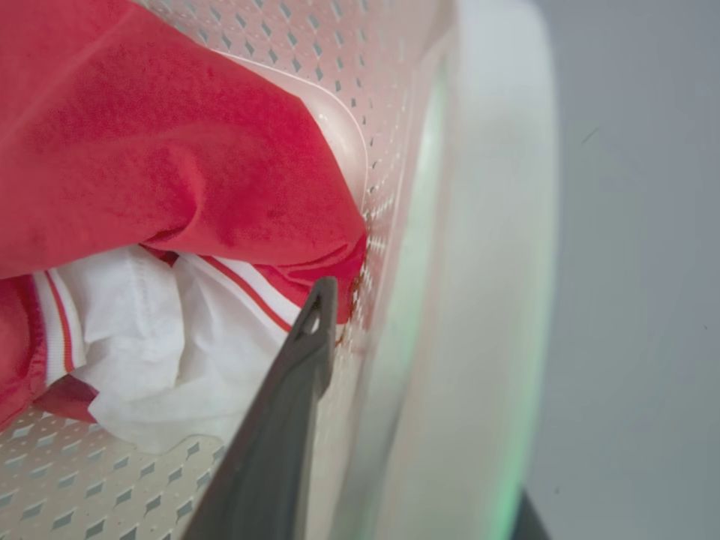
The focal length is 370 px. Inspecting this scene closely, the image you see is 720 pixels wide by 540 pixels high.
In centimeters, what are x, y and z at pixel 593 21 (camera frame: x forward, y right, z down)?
(31.9, 20.8, -22.2)

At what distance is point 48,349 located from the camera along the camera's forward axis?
16.7cm

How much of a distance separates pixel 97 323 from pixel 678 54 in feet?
1.633

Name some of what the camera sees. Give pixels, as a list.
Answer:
- handle [494,247]

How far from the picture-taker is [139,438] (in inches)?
7.17

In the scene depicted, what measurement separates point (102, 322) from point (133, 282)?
2.8cm

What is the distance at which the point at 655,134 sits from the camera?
0.320 meters

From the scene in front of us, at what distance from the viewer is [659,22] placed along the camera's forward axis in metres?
0.324

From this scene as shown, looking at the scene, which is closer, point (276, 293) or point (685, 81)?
point (276, 293)

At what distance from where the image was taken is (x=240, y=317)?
7.28 inches

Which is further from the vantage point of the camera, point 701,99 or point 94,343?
point 701,99

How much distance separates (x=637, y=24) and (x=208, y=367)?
0.447 m

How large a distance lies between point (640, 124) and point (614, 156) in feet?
0.135

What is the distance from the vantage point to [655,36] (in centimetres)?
32.4

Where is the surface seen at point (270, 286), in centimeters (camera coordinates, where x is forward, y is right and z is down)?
(18.0, -4.4, 0.8)

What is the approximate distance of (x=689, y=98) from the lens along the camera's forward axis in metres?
0.324

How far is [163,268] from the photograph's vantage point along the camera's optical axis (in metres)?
0.179

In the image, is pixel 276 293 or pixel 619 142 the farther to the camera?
pixel 619 142
